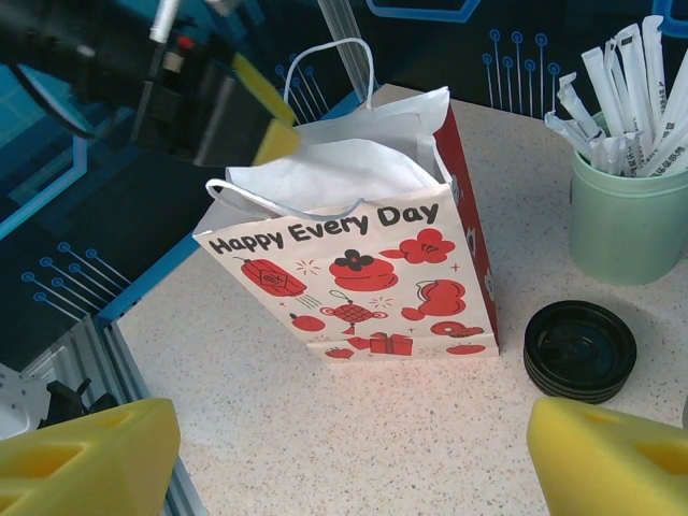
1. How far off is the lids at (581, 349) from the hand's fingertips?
14.6 in
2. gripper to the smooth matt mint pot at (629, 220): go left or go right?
right
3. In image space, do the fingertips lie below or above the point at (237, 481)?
above
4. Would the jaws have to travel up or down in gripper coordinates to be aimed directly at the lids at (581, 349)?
down
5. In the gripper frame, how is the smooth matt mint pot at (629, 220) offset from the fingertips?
right 10.0 in, down 2.4 in and forward 11.3 in
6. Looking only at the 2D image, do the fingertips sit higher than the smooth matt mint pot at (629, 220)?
no
